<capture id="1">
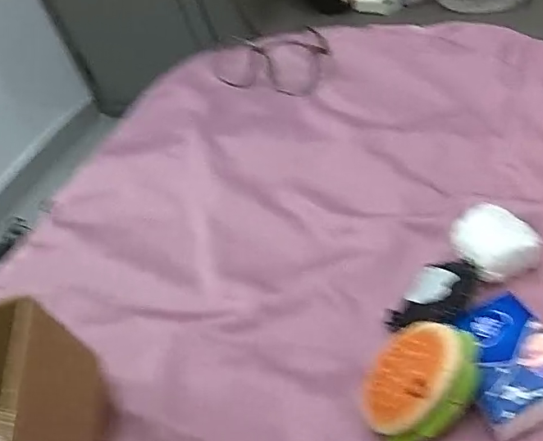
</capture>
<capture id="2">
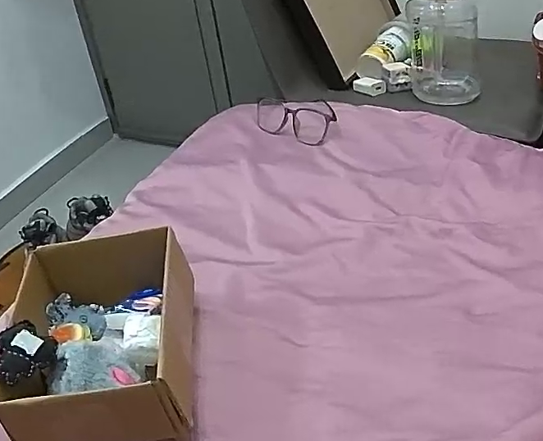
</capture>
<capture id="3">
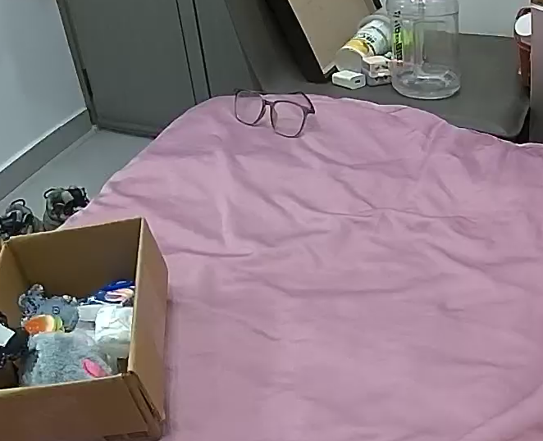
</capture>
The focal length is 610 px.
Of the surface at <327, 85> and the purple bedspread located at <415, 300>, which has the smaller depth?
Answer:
purple bedspread located at <415, 300>
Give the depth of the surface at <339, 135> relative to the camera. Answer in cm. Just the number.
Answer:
83.6
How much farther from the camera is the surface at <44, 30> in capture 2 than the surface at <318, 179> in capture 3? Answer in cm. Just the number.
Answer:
94.2
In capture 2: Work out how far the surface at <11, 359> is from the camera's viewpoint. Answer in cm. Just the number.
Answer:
48.0
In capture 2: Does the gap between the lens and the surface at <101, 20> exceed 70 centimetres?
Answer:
Yep.
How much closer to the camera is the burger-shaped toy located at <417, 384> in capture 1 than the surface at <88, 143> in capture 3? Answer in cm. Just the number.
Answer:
166.5
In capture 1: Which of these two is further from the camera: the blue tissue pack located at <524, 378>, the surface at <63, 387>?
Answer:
surface at <63, 387>
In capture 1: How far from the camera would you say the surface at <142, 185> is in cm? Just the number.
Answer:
52.6
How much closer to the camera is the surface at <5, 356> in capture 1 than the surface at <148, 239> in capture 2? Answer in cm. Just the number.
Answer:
25.7
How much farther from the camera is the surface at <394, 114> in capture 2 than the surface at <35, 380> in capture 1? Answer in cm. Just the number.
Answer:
58.9
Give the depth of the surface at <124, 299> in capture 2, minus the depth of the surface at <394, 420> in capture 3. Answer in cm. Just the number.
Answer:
13.0
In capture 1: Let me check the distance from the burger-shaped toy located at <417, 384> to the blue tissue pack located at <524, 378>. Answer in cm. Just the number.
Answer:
5.3
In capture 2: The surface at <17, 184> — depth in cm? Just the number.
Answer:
171.5
